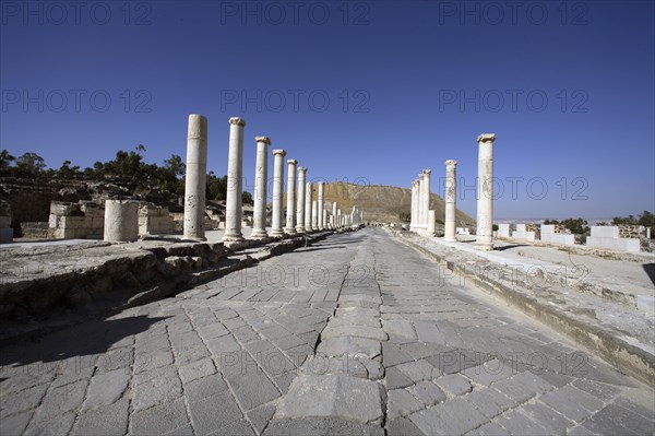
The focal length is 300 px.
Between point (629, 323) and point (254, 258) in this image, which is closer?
point (629, 323)

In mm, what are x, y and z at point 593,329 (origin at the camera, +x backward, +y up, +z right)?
(-3375, -1269, 3028)

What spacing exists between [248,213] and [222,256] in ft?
102

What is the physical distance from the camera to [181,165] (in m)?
71.2

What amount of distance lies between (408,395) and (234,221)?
408 inches

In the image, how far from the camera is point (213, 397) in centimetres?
220

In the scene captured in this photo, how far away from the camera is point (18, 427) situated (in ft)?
6.17

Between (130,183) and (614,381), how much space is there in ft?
126

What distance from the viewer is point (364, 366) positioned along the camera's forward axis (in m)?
2.63

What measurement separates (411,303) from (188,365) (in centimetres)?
350

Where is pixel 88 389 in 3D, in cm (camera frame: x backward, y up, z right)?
(-227, -131, -183)

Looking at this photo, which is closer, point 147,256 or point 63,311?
point 63,311

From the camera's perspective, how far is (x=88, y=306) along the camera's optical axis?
400cm

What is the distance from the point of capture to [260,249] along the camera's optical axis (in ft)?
36.4

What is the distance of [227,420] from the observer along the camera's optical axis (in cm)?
196

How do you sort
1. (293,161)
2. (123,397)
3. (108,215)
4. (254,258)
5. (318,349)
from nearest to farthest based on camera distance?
(123,397), (318,349), (108,215), (254,258), (293,161)

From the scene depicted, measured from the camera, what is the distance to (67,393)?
2209 millimetres

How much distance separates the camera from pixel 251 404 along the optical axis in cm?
212

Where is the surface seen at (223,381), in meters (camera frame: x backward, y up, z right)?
(-2.41, -1.33, -0.85)

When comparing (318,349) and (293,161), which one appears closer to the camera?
(318,349)

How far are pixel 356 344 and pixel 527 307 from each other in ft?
10.6

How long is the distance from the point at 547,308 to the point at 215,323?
4.54m

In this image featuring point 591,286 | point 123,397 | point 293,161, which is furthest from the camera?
point 293,161
